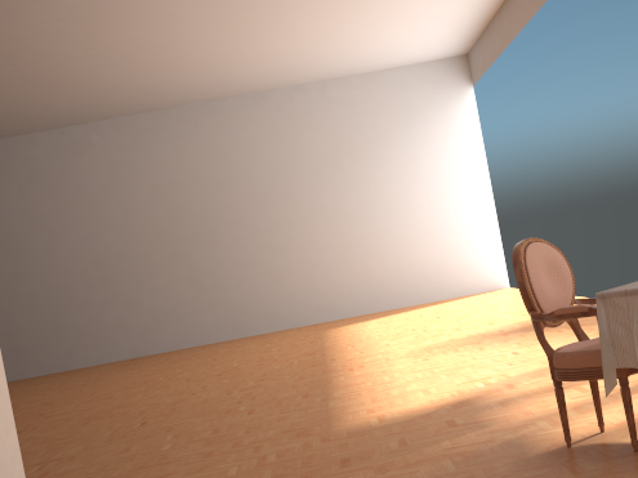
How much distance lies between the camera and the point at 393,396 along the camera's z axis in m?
7.81

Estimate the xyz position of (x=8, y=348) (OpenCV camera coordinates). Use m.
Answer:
(-5.19, 1.84, 19.23)

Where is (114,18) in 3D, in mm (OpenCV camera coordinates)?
(-2210, -2376, 12557)

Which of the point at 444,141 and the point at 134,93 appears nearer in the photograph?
the point at 134,93

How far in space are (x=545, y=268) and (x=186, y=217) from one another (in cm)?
1457

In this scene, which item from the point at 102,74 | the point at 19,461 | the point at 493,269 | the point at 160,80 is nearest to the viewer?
the point at 19,461

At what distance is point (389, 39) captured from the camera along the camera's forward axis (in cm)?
1669

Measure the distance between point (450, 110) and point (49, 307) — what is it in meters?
7.49

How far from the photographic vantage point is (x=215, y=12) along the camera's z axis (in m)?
13.1

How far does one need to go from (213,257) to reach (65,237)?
2.49 m

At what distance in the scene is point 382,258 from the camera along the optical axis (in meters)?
19.2

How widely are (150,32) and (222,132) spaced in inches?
228

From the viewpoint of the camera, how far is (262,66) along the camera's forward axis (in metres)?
17.0

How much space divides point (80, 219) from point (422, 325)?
7446 mm

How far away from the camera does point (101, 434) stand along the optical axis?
883 cm

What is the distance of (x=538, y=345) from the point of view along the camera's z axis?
30.4 feet

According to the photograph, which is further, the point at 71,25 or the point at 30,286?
the point at 30,286

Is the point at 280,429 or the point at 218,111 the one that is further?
the point at 218,111

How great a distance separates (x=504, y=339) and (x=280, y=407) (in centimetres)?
281

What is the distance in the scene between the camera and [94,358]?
63.1ft

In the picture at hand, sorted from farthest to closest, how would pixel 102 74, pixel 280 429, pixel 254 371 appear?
pixel 102 74 → pixel 254 371 → pixel 280 429

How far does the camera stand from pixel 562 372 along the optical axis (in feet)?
15.7

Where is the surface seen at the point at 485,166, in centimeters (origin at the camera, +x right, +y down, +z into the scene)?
(281, -122, 1927)
